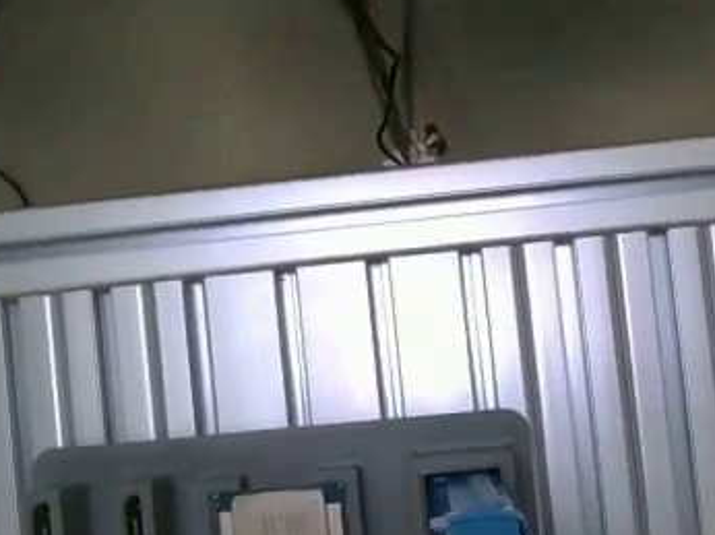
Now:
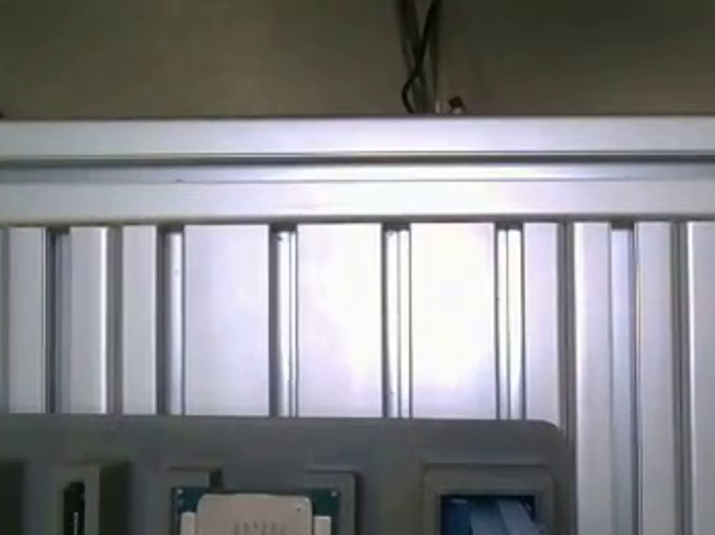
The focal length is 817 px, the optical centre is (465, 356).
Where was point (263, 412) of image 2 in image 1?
[283, 424]
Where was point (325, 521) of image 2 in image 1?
[336, 507]
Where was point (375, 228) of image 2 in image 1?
[359, 264]
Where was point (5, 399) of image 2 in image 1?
[71, 434]
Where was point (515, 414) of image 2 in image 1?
[490, 405]
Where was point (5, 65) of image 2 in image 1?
[7, 130]
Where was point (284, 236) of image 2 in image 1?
[286, 278]
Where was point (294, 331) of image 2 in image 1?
[300, 356]
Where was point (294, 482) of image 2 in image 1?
[307, 478]
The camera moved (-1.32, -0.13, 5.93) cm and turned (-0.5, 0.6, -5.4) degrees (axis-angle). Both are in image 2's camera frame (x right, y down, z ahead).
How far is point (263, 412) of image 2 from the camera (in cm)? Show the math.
Same point in image 1: (283, 424)
Lens distortion: small
With the camera's turn undone = (283, 424) rotated by (0.5, -0.6, 5.4) degrees = (269, 399)
Parallax in y = 399 - 412 = -13 px
Pixels from centre = 399 - 356 = 43 px
Depth = (focal length * move down - pixels from centre * move ahead) / parallax = (817 * (-0.13) - 43 * 5.93) / (-13) = (-106.21 - 254.99) / (-13) = -361.2 / (-13) = 27.8 cm
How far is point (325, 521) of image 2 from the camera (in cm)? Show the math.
Same point in image 1: (336, 507)
Lens distortion: small
With the camera's turn undone = (336, 507) rotated by (0.5, -0.6, 5.4) degrees = (314, 487)
Parallax in y = 487 - 521 = -34 px
Pixels from centre = 487 - 356 = 131 px
Depth = (focal length * move down - pixels from centre * move ahead) / parallax = (817 * (-0.13) - 131 * 5.93) / (-34) = (-106.21 - 776.83) / (-34) = -883.04 / (-34) = 26.0 cm
